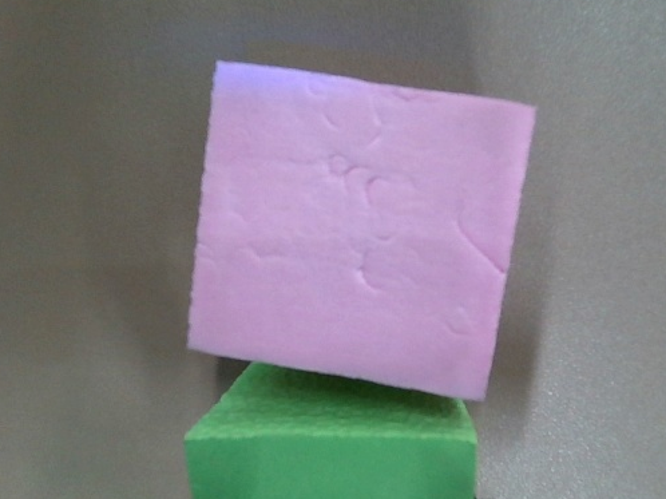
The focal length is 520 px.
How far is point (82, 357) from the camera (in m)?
0.175
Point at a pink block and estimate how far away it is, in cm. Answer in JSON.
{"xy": [359, 206], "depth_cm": 10.1}
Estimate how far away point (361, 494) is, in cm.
10.4
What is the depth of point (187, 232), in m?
0.166
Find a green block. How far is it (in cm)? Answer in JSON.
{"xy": [332, 483], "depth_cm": 10.4}
